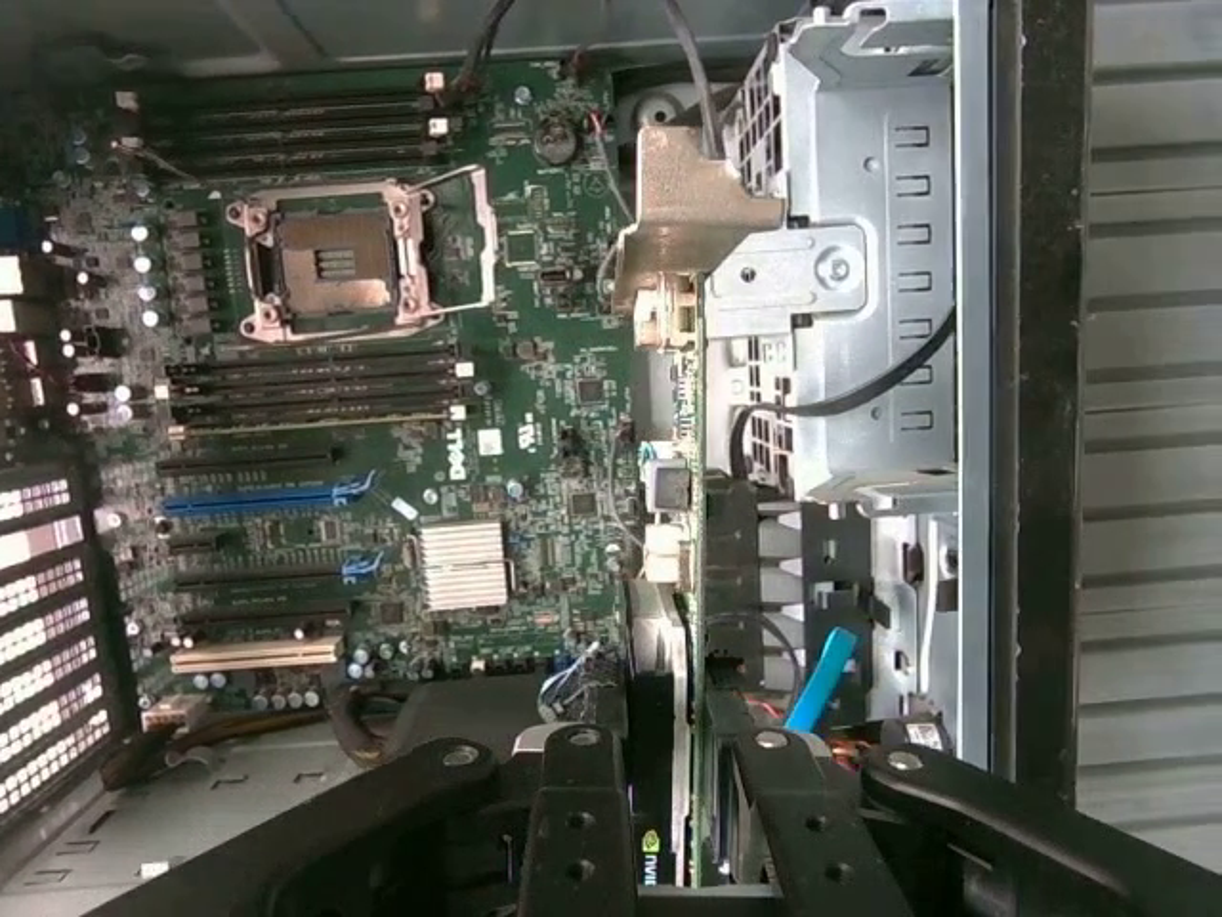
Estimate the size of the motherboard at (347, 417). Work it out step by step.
Real size ≈ 30.2 cm
Endpoints: (319, 75), (369, 677)
Apparent size = √((369 - 319)² + (677 - 75)²) = 604 px
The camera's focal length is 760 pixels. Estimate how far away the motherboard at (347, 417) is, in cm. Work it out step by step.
Depth = focal length · real size / apparent size = 760 · 30.2 / 604 = 38.0 cm
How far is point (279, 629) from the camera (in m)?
0.398
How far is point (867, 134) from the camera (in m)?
0.297
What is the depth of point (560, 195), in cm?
37.5
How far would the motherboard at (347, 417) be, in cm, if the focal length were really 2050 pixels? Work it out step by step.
Depth = focal length · real size / apparent size = 2050 · 30.2 / 604 = 102.5 cm
